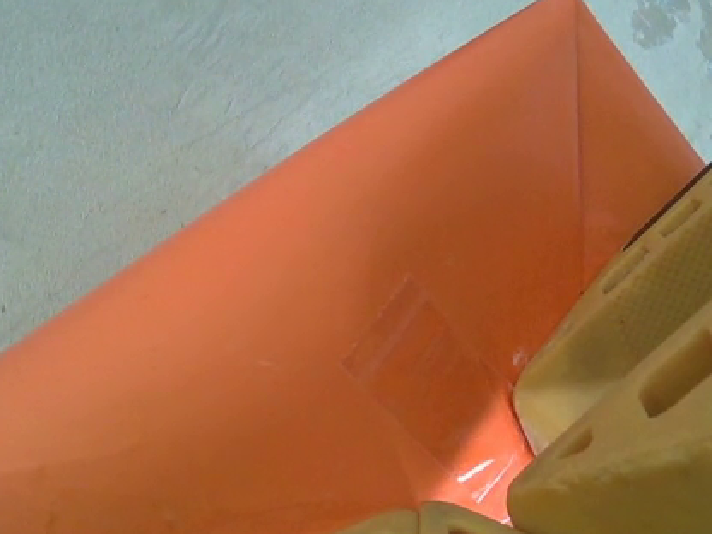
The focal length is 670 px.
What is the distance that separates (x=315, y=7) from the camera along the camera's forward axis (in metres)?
0.28

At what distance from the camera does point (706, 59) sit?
37.5cm

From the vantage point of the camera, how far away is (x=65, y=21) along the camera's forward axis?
0.785 feet

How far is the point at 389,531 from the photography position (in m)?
0.08

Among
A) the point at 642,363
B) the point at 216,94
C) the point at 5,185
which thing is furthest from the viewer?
the point at 216,94

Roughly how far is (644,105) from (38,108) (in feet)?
0.63

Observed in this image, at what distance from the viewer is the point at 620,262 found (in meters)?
0.11

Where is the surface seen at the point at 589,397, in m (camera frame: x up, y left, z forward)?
(-0.021, -0.037, 0.101)

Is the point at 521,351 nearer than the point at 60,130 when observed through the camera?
Yes

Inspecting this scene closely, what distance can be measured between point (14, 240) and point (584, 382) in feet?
0.62

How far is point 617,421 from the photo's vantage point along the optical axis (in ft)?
0.21

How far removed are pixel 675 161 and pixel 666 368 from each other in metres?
0.07

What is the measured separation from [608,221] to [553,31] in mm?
37

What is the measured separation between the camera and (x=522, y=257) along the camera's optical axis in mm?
108

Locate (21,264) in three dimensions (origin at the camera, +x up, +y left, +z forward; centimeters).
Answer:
(0.1, 10.6, 22.0)

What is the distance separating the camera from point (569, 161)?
0.377 feet

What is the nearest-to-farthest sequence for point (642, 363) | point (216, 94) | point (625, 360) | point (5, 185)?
point (642, 363), point (625, 360), point (5, 185), point (216, 94)

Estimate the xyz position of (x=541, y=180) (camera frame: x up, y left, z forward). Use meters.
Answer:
(0.015, -0.032, 0.112)

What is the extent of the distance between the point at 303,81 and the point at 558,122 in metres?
0.17

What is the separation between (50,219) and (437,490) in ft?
0.59

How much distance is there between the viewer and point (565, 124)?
0.12 metres

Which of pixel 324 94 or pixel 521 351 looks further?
pixel 324 94

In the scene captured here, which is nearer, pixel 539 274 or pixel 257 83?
pixel 539 274
